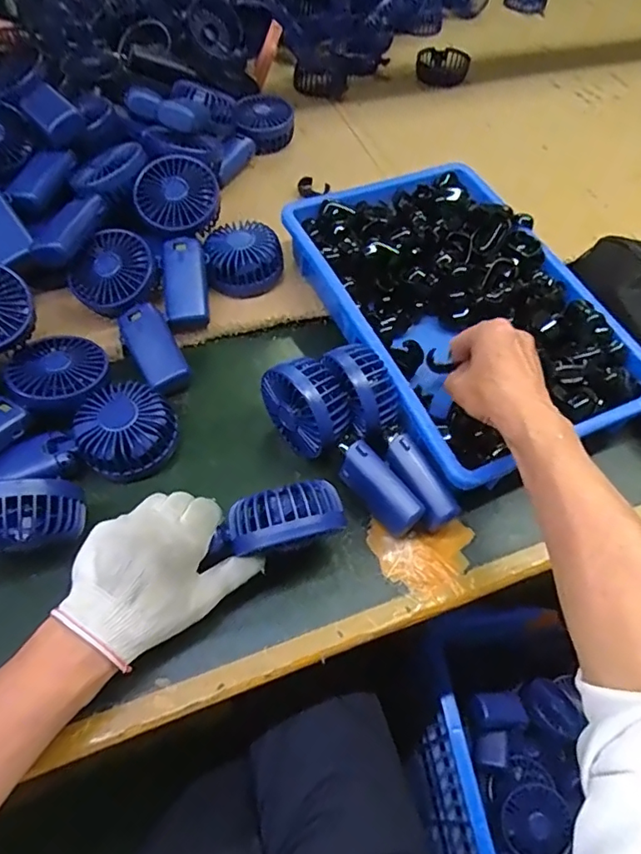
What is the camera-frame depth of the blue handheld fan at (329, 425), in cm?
46.5
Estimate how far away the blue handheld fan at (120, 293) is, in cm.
55.1
